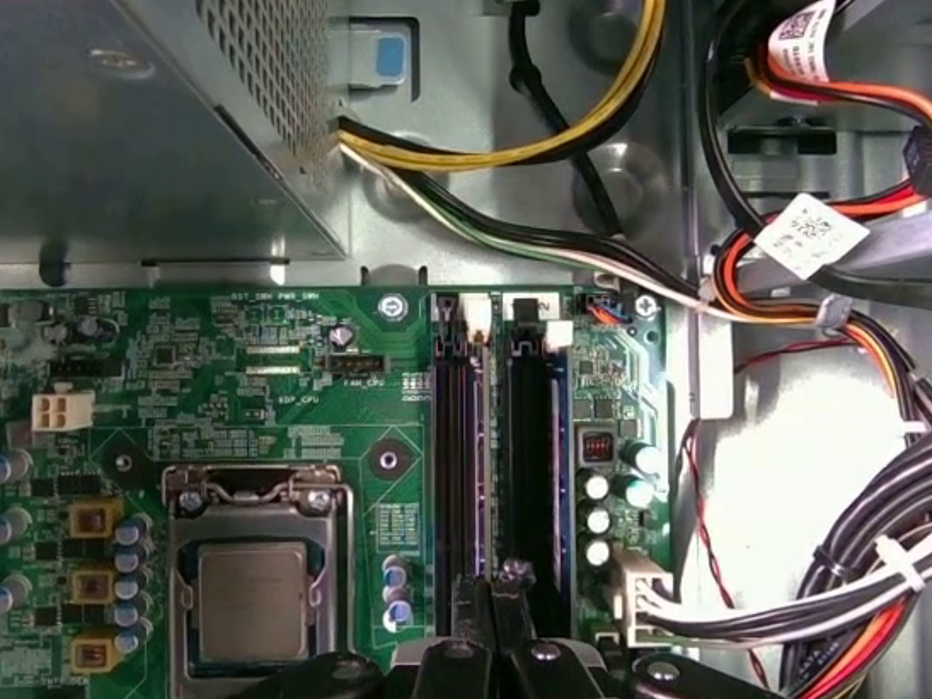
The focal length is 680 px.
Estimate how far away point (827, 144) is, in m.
0.203
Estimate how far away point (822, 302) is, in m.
0.170
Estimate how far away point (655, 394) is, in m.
0.196
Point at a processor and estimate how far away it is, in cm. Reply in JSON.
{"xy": [249, 599], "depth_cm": 18.5}
